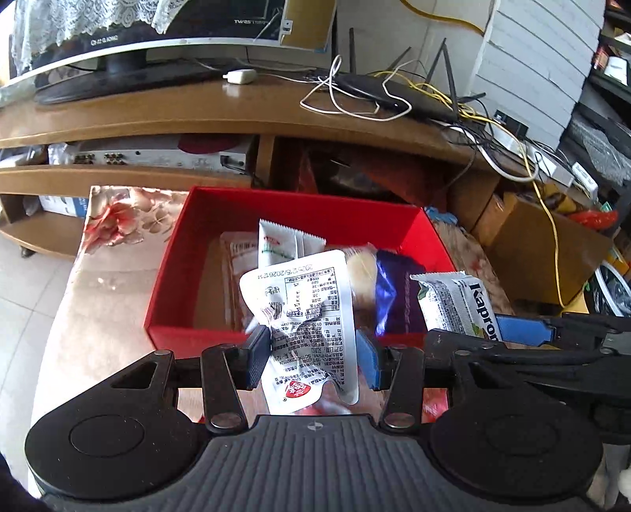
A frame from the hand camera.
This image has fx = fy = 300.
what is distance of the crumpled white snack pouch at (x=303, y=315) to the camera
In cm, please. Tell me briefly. Depth: 14.3 cm.
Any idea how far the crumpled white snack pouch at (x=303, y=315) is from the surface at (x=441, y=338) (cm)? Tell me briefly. 7.4 cm
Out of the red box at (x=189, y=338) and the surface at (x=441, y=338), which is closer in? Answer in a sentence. It looks like the surface at (x=441, y=338) is nearer.
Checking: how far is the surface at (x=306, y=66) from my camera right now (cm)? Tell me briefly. Maybe 61.0 cm.
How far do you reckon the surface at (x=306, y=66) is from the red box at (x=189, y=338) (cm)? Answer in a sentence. It comes to 69.1 cm.
